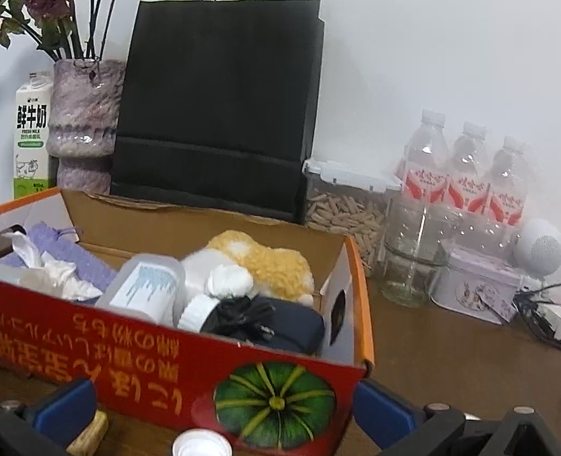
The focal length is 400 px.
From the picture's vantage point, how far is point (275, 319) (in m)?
0.273

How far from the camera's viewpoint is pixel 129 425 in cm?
18.9

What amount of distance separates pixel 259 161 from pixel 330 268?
0.162 m

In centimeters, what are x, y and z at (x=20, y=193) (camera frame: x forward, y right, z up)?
(56.8, -43.5, 7.4)

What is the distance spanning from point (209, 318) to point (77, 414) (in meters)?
0.145

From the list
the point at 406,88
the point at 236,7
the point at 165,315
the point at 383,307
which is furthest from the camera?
the point at 406,88

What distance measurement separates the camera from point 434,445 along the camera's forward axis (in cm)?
6.9

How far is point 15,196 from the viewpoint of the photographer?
0.570 meters

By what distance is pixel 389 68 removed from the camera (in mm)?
523

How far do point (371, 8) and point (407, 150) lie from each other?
21.8 cm

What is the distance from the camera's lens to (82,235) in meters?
0.421

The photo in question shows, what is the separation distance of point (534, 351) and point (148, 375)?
40.9 centimetres

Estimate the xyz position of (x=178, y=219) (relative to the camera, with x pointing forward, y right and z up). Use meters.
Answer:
(0.401, -0.105, 0.010)

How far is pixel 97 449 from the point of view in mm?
166

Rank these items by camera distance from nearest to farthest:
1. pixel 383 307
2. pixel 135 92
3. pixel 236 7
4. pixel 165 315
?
pixel 165 315 < pixel 383 307 < pixel 236 7 < pixel 135 92

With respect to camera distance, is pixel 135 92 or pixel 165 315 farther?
pixel 135 92

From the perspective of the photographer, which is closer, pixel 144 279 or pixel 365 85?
pixel 144 279

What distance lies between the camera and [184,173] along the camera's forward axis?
49.6 cm

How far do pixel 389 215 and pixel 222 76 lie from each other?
0.262 metres

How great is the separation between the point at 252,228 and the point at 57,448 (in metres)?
0.338

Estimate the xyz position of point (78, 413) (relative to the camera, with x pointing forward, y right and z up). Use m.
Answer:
(0.098, -0.061, -0.055)

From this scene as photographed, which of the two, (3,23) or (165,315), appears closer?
(165,315)

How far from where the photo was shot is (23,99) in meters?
0.529
